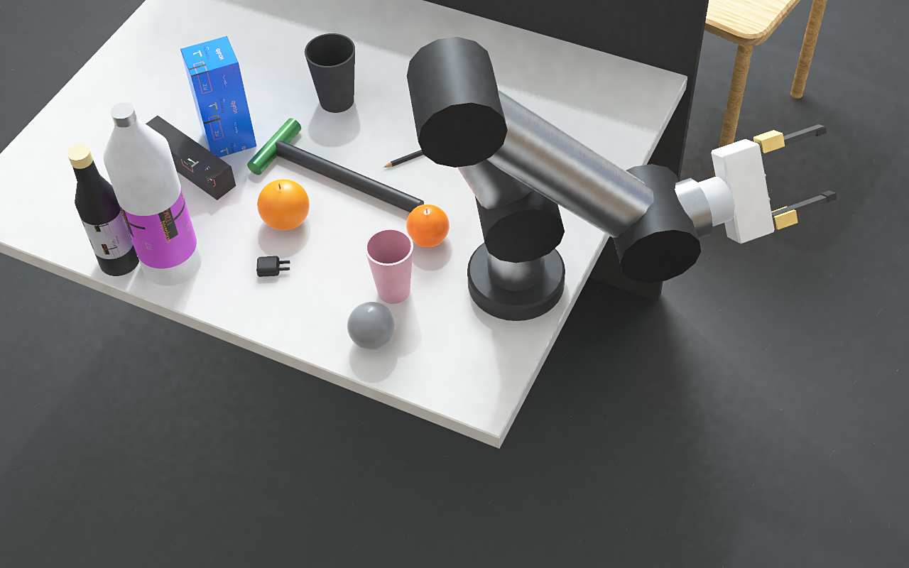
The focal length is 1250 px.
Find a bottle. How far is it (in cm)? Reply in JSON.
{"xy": [101, 215], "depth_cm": 174.5}
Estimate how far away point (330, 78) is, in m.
1.974
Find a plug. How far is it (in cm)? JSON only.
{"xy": [270, 266], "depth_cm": 182.9}
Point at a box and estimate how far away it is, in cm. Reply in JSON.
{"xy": [195, 160], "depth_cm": 192.5}
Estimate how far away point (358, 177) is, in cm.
192.1
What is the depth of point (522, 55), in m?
2.119
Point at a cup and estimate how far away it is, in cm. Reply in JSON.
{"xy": [386, 254], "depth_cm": 178.9}
